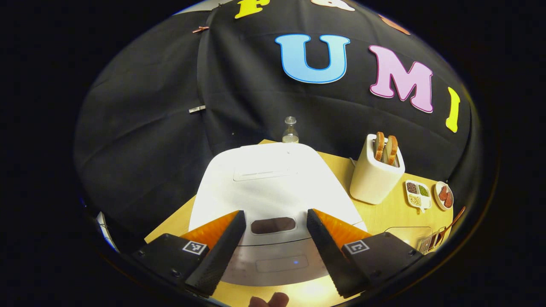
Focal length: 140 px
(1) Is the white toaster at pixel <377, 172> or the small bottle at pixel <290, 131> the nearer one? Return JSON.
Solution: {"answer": "white toaster"}
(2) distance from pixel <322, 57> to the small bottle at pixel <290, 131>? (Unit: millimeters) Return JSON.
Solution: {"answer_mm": 398}
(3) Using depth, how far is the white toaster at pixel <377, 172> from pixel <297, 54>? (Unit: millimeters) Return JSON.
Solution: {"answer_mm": 581}
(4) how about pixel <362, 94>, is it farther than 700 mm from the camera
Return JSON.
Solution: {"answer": false}
